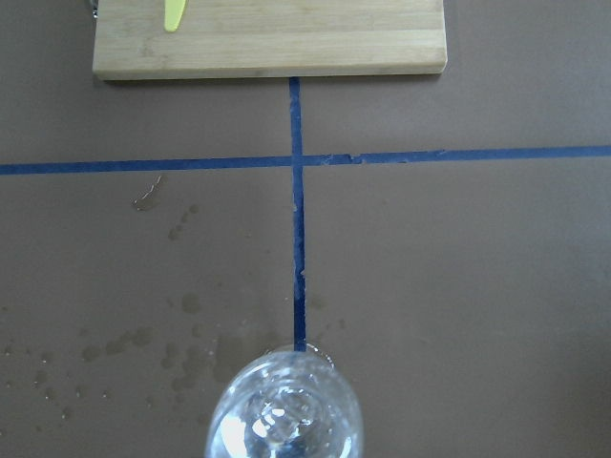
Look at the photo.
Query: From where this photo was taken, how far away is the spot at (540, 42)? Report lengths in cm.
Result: 42.7 cm.
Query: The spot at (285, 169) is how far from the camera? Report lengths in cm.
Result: 40.7 cm.
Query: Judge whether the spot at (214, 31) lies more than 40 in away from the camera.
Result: Nope.
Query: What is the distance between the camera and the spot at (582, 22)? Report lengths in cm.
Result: 43.0 cm.
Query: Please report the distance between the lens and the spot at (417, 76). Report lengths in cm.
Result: 42.2 cm.
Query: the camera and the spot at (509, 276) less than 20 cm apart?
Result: Nope.
